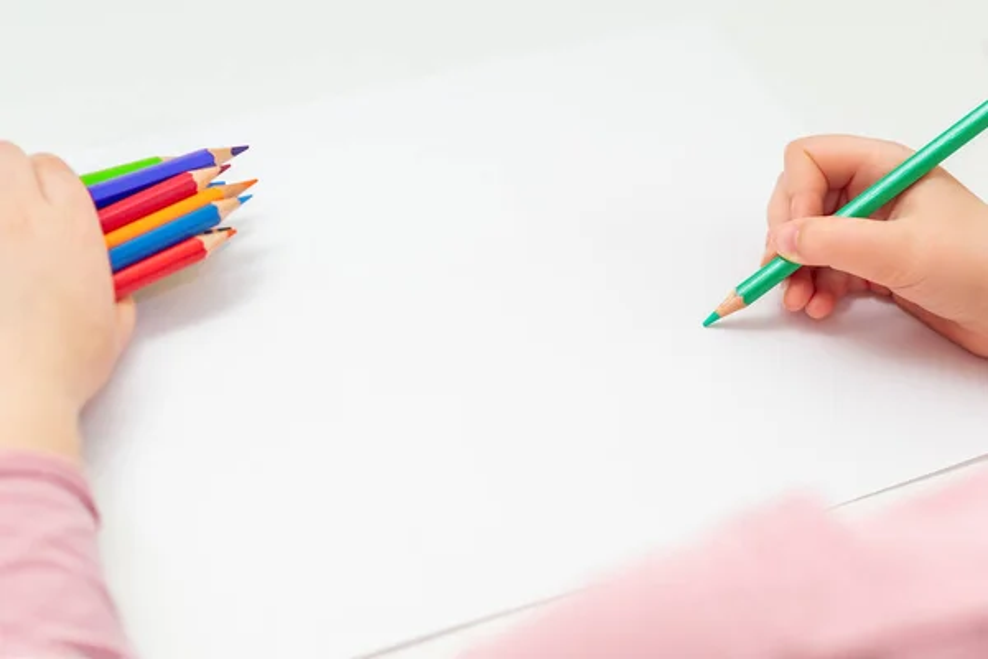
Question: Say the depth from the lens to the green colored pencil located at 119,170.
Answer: roughly 0.582 meters

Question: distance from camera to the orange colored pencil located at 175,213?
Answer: roughly 0.569 meters

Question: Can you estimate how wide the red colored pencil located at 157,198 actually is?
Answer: roughly 0.008 meters

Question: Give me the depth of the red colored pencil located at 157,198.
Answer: roughly 0.570 meters

